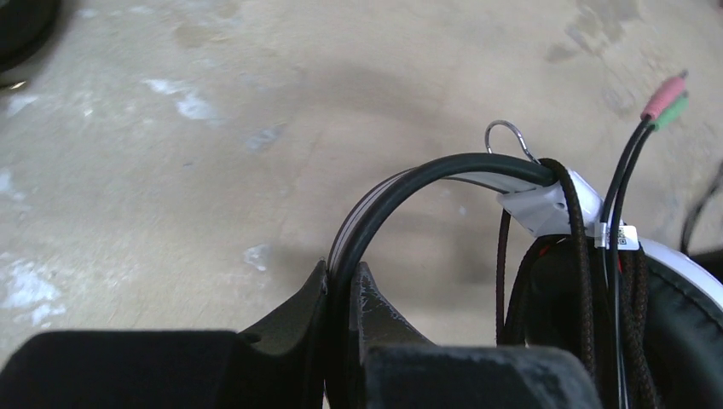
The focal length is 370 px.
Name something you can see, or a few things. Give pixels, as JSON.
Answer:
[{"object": "braided black cable", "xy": [582, 256]}]

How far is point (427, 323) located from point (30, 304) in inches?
9.51

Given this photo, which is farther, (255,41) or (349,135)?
(349,135)

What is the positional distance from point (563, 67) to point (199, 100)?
276 mm

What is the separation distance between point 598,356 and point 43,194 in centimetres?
25.8

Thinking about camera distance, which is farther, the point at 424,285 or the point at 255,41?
the point at 424,285

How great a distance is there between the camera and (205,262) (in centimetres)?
21.0

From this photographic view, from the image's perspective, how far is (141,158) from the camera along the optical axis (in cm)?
18.9

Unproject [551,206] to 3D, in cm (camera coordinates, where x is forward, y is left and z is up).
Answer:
(15.7, -7.9, 0.1)

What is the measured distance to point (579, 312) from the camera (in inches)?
6.25

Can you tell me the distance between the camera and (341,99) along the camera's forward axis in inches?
8.93

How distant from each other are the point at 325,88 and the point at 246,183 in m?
0.074

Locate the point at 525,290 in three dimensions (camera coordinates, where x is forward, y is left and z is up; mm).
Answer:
(181, -79, -41)

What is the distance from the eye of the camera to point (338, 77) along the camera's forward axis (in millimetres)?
223

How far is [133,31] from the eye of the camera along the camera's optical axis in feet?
0.587

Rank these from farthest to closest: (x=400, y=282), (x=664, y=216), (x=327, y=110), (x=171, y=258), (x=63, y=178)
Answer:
(x=664, y=216) → (x=400, y=282) → (x=327, y=110) → (x=171, y=258) → (x=63, y=178)

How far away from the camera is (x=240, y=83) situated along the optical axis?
0.663 ft

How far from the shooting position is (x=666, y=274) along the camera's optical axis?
0.466 feet
